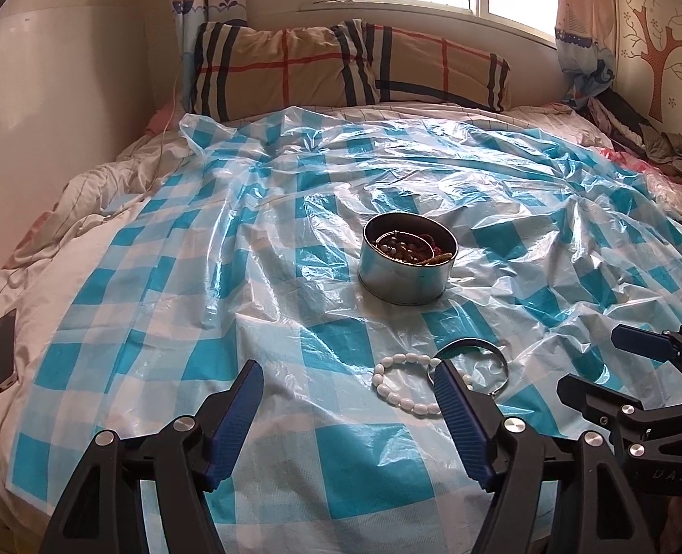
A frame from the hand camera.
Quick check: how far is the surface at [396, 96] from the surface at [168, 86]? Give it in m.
0.924 meters

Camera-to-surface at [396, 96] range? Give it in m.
0.883 meters

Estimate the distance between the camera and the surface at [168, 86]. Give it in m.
0.899 meters

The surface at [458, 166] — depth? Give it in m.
0.510 meters

